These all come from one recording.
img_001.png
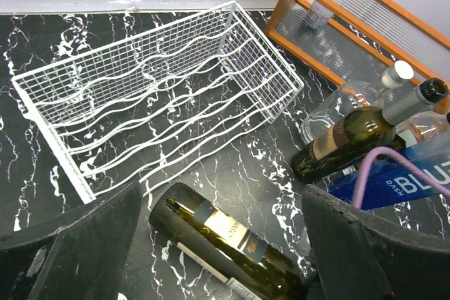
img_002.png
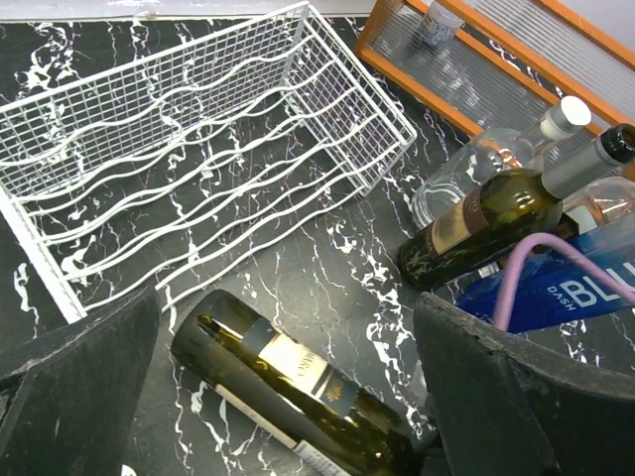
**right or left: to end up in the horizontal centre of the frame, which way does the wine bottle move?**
Left.

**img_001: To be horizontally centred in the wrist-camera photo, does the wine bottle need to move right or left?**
Left.

